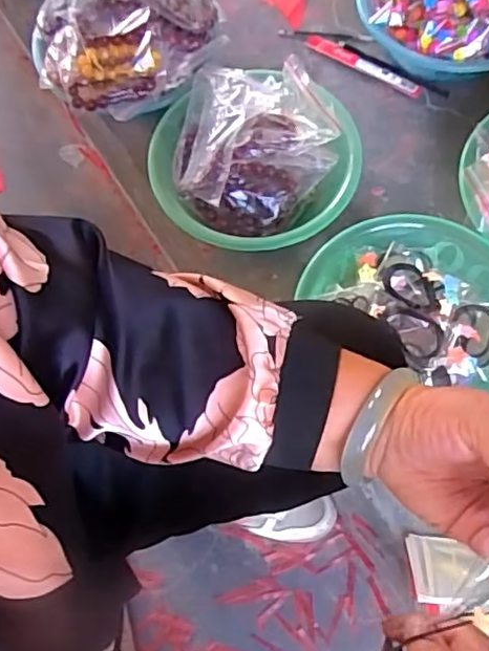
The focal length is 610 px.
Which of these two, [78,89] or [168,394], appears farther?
[78,89]

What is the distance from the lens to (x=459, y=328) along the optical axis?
0.63 m

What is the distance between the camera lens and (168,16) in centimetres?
74.2

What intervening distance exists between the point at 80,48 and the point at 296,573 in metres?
0.69

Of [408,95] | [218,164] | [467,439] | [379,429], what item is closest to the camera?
[467,439]

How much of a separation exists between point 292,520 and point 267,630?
141 millimetres

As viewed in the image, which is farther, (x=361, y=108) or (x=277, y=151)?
(x=361, y=108)

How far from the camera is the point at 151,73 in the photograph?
0.74m

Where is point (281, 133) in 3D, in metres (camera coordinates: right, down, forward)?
(0.044, -0.223, 0.726)

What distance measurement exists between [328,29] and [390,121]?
0.558 ft

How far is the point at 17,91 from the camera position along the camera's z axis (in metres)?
1.13

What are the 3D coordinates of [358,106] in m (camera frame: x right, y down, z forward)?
(0.151, -0.289, 0.821)

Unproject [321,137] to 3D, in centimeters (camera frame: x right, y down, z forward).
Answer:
(8.9, -21.5, 71.5)

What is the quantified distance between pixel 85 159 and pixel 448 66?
23.90 inches

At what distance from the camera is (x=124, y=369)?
347 mm

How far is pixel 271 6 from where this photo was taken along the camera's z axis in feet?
2.92

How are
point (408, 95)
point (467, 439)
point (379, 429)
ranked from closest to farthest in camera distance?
point (467, 439) → point (379, 429) → point (408, 95)

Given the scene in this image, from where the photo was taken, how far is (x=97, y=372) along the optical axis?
0.35m

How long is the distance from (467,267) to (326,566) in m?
0.41

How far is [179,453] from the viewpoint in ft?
1.20

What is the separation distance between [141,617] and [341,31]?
2.681ft

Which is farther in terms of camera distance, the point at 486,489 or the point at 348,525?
the point at 348,525

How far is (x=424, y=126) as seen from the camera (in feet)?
2.60
